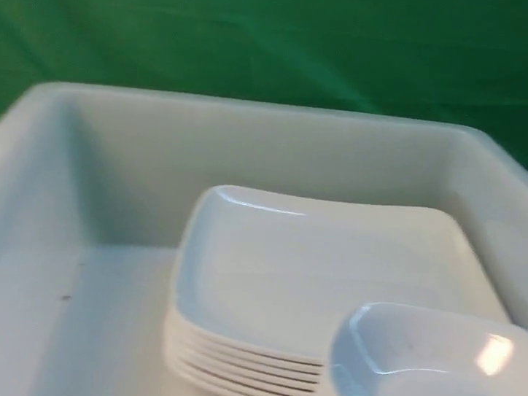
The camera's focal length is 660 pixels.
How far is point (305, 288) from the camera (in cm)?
49.5
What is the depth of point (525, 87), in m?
0.680
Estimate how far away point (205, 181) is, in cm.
59.8
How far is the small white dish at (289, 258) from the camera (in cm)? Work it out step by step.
True span ≈ 23.8 cm
Opposite edges: (176, 264), (499, 301)
Apparent span = sqrt((499 - 176)^2 + (301 - 264)^2) = 325 px
Depth = focal length * true span / apparent span = 660 * 23.8 / 325 = 48.3 cm
